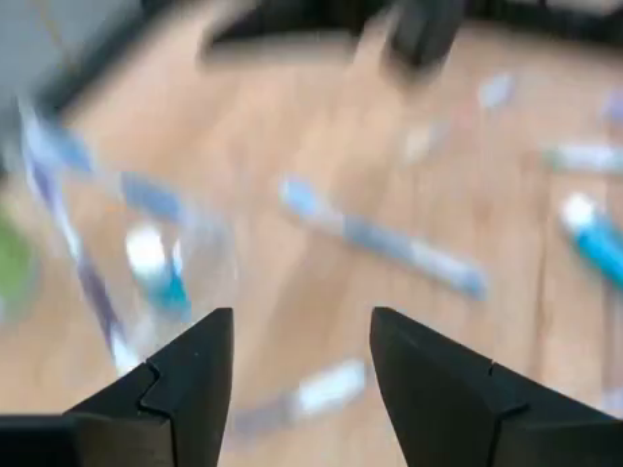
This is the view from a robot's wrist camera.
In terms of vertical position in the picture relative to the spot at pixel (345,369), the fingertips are further up.
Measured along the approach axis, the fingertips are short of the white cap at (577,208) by 26 cm.
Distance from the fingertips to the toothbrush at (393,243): 28 cm.
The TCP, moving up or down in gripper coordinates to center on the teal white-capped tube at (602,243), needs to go 6 cm down.
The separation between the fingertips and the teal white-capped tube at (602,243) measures 35 cm.
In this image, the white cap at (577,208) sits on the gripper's right.
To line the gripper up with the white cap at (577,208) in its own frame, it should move 26 cm right and 4 cm down.
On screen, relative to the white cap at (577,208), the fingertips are lower.
